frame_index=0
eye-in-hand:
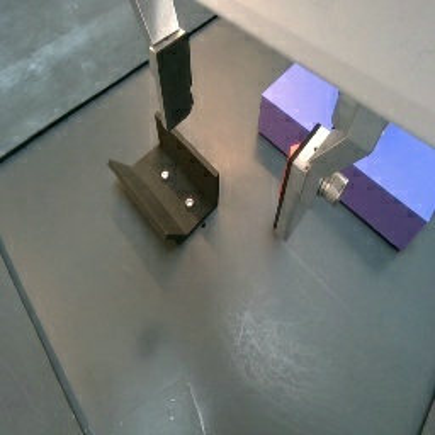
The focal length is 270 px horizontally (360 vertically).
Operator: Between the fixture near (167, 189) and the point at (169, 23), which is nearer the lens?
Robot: The point at (169, 23).
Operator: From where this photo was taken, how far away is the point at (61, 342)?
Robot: 11.1 inches.
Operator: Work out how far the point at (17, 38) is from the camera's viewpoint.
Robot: 15.2 inches.
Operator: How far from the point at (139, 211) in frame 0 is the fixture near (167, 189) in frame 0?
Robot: 1.7 inches.
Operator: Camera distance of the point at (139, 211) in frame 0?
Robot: 13.9 inches.
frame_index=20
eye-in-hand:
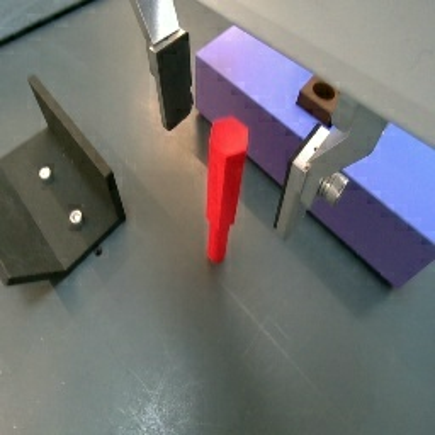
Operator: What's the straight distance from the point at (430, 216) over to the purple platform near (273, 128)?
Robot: 4.8 inches.
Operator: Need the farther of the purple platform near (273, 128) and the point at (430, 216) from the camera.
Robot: The purple platform near (273, 128).
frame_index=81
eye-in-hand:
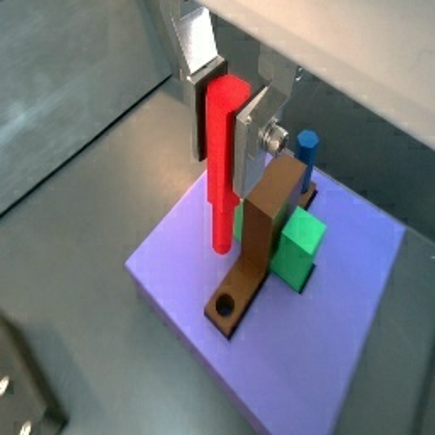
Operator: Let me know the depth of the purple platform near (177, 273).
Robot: 11.4 inches.
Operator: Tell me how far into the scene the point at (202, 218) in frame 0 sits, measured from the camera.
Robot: 13.5 inches.
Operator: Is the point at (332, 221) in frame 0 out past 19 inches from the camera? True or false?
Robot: False.
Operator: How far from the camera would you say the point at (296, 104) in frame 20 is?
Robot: 8.9 inches.
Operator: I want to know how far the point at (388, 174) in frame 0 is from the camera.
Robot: 12.1 inches.
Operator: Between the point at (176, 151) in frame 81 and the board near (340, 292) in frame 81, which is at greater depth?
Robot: The point at (176, 151) in frame 81.
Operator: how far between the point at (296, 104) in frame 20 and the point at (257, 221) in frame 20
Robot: 3.3 inches.
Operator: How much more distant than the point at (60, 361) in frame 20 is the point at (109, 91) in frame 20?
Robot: 4.8 inches.
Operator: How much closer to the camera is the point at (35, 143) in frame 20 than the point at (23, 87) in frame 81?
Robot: 6.6 inches.
